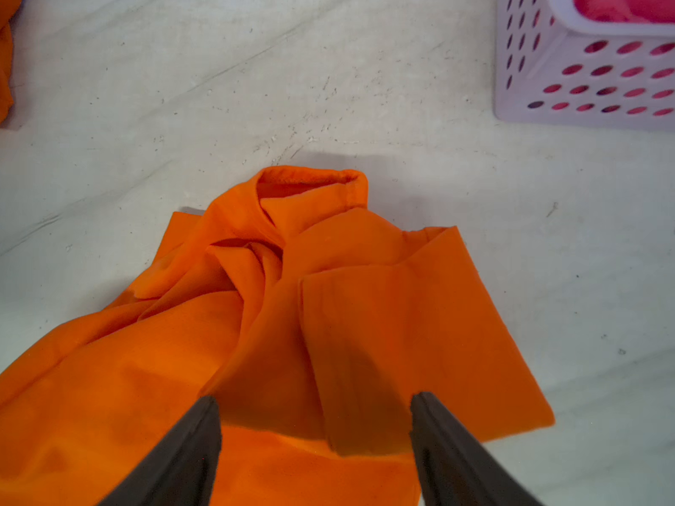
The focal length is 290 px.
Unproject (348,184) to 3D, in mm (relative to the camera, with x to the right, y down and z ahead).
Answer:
(5, -35, 156)

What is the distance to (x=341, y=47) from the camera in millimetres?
236

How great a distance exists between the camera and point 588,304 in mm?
200

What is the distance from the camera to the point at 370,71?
23.2cm

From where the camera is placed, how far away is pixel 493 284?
0.664 feet

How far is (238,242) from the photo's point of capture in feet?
0.597

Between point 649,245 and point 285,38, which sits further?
point 285,38

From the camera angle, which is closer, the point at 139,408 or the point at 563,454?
the point at 139,408

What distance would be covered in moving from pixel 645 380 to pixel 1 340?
0.446 m

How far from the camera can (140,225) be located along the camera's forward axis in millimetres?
213

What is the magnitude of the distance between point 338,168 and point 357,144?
0.077 feet

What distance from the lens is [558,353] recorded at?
0.195 m

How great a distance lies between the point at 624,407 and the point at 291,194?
234mm

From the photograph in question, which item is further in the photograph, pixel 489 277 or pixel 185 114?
pixel 185 114

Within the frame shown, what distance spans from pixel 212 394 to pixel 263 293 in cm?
6.5

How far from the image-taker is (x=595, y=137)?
21.8 centimetres

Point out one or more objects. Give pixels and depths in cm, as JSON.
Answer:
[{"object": "white perforated basket", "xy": [616, 78], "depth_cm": 16.8}]

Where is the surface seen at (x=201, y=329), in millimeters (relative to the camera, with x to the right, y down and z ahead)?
(-68, 36, 138)
